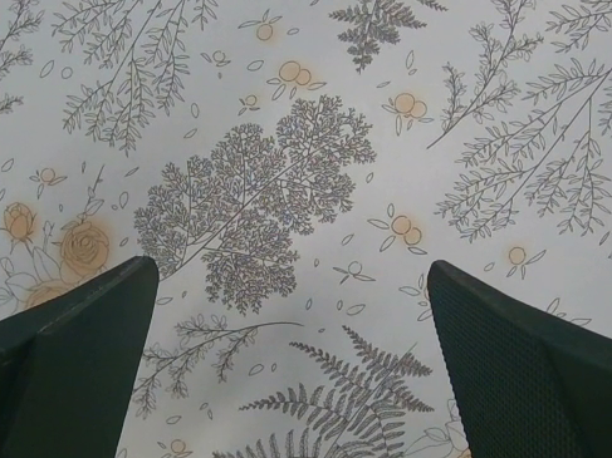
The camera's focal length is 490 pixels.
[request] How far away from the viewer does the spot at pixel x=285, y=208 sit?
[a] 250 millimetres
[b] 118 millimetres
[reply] a
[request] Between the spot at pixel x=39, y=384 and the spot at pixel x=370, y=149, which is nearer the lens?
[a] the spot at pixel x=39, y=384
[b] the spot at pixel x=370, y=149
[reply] a
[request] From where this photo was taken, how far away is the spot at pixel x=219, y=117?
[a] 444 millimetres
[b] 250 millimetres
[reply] b
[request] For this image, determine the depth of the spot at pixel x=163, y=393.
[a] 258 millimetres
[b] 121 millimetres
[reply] a
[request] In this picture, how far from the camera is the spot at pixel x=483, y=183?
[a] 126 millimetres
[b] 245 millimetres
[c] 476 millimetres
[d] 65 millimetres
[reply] b
